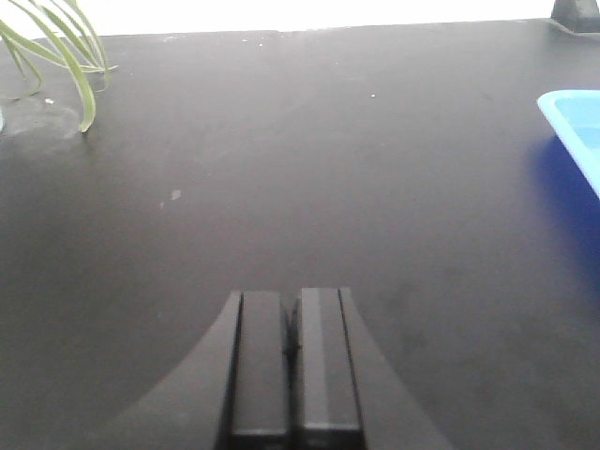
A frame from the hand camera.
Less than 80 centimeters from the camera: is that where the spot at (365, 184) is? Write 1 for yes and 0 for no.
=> 1
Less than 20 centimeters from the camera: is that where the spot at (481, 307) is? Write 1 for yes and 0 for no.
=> 0
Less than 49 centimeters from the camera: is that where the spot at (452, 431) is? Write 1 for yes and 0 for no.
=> 1
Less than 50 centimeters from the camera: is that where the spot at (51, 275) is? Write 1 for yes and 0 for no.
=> 1
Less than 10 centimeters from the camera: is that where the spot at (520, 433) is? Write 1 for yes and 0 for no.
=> 0
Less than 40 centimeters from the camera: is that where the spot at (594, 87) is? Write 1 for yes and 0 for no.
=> 0
